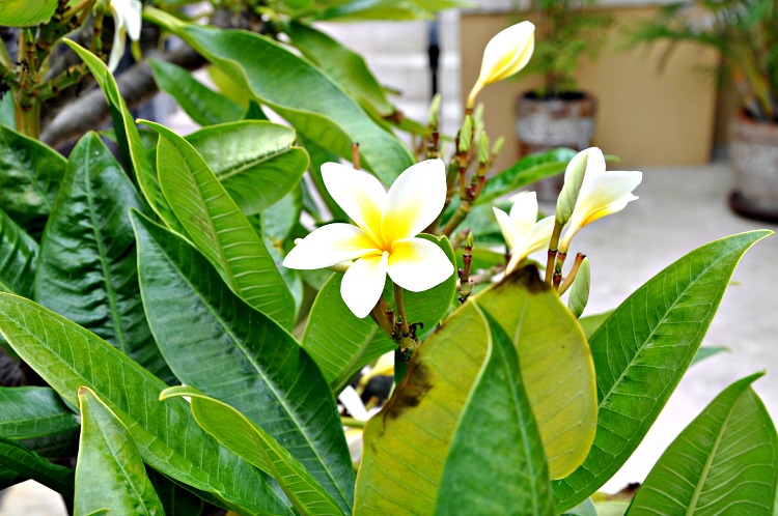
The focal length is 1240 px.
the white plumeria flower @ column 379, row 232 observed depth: 54.1 cm
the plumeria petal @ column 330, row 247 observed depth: 53.3 cm
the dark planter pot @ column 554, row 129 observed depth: 409.9 cm
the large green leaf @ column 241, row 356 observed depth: 59.9 cm
